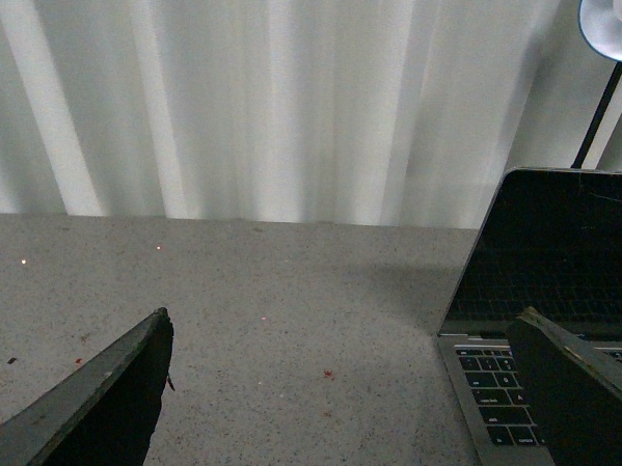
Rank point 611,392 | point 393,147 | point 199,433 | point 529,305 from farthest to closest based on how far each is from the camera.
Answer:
1. point 393,147
2. point 529,305
3. point 199,433
4. point 611,392

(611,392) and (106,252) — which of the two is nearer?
(611,392)

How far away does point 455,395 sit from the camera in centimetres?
38.0

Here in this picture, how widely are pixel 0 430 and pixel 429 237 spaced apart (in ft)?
1.965

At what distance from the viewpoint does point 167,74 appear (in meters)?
0.513

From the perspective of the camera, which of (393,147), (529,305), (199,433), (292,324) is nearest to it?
(199,433)

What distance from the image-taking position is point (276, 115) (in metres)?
0.543

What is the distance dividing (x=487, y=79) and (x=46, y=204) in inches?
26.94

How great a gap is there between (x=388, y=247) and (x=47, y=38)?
0.505 metres

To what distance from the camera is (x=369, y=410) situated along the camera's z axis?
0.362 meters

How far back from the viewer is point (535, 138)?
61.7 cm

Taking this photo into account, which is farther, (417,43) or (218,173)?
(218,173)

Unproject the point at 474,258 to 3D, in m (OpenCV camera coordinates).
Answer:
(0.140, 0.022, 0.358)

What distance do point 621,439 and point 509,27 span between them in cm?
54.8

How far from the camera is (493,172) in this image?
0.597m

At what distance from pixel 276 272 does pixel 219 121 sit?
0.746 feet

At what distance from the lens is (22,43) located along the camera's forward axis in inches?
19.25

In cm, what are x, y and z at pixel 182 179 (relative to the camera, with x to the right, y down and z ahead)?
(-18.5, -7.7, 59.1)

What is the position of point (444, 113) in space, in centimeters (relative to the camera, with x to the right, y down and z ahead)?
(19.2, -17.1, 59.7)

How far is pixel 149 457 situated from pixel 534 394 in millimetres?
316

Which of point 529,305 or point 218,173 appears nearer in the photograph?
point 529,305

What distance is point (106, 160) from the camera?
602 millimetres

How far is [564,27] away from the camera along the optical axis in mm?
514
